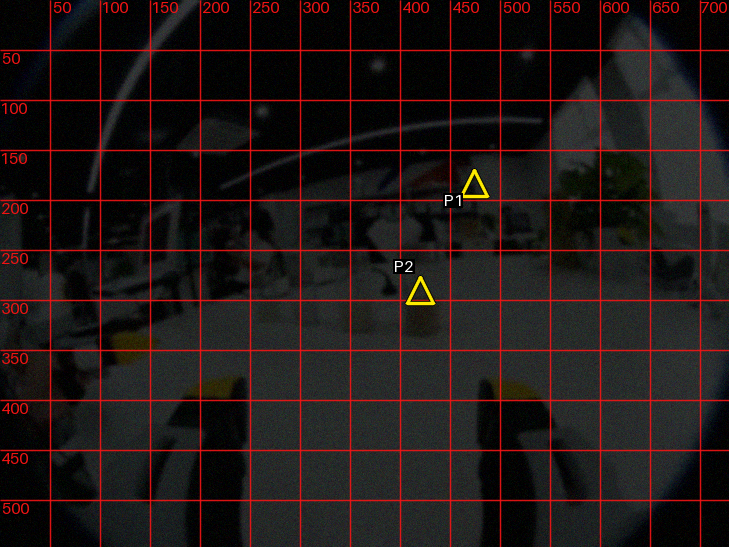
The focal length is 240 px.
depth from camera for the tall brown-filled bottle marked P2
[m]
Maybe 0.30 m.
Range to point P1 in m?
Depth: 4.39 m.
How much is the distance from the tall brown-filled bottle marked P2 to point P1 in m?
roughly 5.04 m
